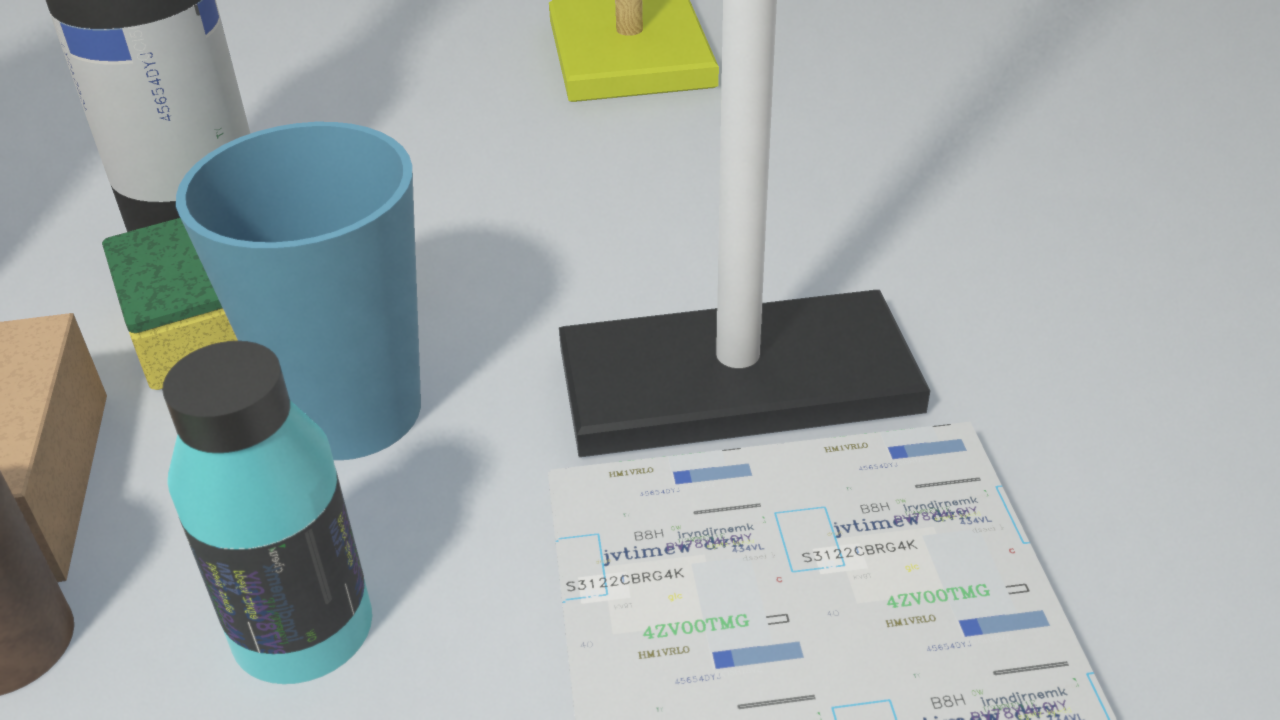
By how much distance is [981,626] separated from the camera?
0.370 m

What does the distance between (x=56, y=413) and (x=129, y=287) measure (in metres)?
0.069

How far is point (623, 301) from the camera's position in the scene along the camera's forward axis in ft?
1.690

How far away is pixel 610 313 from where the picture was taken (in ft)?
1.671

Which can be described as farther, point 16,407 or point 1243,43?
point 1243,43

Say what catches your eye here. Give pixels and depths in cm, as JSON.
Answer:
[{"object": "bottle", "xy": [264, 515], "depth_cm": 33.1}]

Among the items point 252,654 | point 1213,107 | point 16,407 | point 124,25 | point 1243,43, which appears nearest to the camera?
point 252,654

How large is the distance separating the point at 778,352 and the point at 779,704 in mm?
151

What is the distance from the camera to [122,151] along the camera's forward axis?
494 mm

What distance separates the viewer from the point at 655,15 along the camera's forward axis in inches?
26.86

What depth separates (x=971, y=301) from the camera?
0.509 metres

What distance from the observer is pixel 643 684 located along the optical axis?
0.358m

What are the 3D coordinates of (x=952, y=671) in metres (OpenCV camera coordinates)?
(0.089, 0.089, 0.359)

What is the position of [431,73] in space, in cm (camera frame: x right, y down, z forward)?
(-11.1, -15.3, 67.0)

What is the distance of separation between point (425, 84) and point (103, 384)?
0.830 ft

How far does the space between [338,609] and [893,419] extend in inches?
8.20

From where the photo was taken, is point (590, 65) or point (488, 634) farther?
point (590, 65)

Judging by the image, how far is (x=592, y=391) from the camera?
45.1 centimetres
